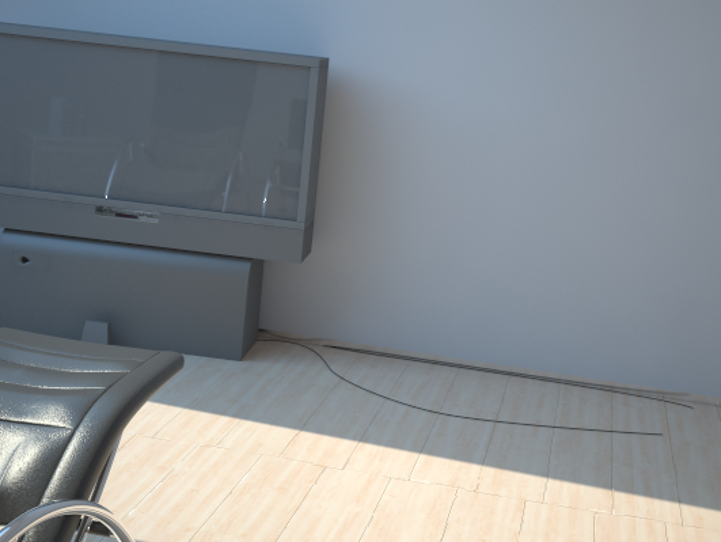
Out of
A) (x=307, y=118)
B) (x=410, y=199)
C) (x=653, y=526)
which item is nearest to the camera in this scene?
(x=653, y=526)

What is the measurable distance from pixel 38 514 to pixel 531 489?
2.51m

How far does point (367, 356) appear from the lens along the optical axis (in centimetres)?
602

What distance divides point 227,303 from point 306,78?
1.12 meters

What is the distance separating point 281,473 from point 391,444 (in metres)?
0.58

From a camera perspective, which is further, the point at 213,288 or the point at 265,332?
the point at 265,332

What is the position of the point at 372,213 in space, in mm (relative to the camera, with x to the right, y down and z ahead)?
(61, -282, 5946)

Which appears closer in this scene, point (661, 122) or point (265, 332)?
point (661, 122)

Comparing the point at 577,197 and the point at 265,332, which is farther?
the point at 265,332

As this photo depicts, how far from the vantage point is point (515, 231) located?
19.1 feet

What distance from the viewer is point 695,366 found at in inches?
227

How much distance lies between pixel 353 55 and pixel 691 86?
63.2 inches

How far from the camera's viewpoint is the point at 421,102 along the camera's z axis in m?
5.79

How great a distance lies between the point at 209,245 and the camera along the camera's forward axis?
5.67 metres

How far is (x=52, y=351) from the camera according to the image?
10.9 ft

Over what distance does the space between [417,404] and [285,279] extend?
112 centimetres

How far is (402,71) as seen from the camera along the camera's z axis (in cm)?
579

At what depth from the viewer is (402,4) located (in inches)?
226

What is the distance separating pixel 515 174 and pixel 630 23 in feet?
2.89

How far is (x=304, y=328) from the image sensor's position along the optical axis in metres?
6.13

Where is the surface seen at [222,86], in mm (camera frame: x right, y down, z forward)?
(-635, -848, 5532)

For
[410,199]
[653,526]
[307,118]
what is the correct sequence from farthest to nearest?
[410,199] → [307,118] → [653,526]

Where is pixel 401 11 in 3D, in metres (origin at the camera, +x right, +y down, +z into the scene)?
(0.20, -1.24, 5.74)
